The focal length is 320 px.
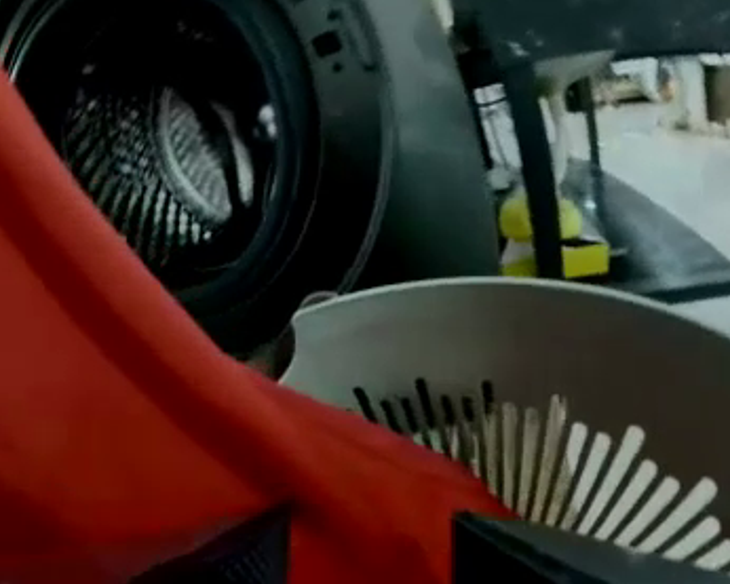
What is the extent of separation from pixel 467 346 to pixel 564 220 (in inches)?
20.90

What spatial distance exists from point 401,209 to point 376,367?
147 mm

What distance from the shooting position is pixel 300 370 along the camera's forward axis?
192mm

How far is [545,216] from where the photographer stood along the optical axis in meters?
0.426

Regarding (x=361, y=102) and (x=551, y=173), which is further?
(x=551, y=173)

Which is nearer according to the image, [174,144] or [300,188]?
[300,188]

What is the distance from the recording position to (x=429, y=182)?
0.261 meters

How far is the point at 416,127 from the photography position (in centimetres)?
24.0

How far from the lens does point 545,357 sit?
136 millimetres

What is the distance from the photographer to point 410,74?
221mm

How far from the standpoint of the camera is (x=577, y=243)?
507mm

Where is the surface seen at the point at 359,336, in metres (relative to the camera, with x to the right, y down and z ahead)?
(-0.003, 0.025, 0.179)

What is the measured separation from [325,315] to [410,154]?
0.508 ft

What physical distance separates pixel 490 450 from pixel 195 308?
0.341m

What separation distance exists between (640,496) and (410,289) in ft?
0.544

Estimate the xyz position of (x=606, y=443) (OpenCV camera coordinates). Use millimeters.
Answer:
(123, 72, 124)

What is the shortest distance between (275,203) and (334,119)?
90 millimetres

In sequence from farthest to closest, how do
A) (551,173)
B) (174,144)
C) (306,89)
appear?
1. (174,144)
2. (551,173)
3. (306,89)

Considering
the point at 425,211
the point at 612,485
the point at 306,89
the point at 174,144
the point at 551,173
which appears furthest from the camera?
the point at 174,144

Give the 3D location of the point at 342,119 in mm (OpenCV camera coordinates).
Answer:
(-17, -137, 243)

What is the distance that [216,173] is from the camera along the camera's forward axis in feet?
2.221

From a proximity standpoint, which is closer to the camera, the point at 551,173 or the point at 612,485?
the point at 612,485

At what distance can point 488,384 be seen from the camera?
0.542 feet
